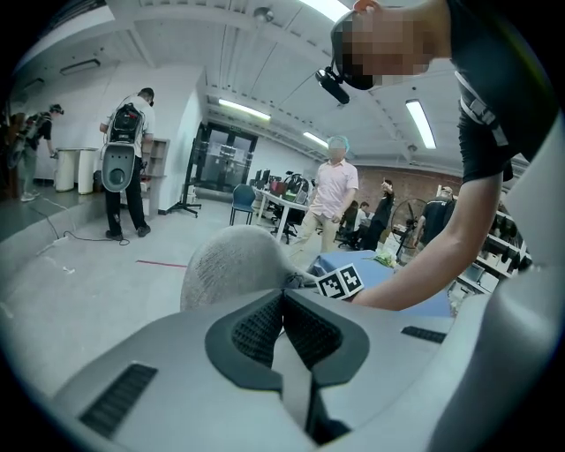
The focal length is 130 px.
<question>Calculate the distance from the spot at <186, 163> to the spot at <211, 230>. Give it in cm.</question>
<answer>Somewhere around 210.7 centimeters.</answer>
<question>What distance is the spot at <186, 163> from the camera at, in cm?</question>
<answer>It's 276.3 centimeters away.</answer>
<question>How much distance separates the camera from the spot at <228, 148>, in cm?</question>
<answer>It's roughly 440.5 centimeters from the lens.</answer>
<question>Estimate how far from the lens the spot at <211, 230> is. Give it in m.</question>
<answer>The spot at <211, 230> sits about 2.090 meters away.</answer>
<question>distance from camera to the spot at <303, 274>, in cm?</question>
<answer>41.4 centimeters from the camera.</answer>
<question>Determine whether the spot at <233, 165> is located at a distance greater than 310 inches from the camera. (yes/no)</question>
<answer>No</answer>
